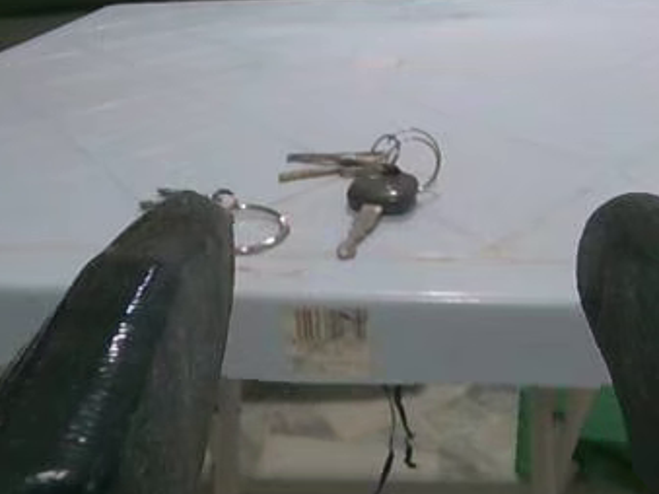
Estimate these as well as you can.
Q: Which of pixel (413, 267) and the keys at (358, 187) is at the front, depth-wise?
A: Pixel (413, 267).
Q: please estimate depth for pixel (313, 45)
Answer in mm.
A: 761 millimetres.
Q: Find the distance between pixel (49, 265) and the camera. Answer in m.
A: 0.341 metres.
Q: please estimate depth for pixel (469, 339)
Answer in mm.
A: 304 millimetres.
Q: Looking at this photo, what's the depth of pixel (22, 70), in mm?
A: 720 millimetres.
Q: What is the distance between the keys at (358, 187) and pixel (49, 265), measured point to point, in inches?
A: 5.6 inches.
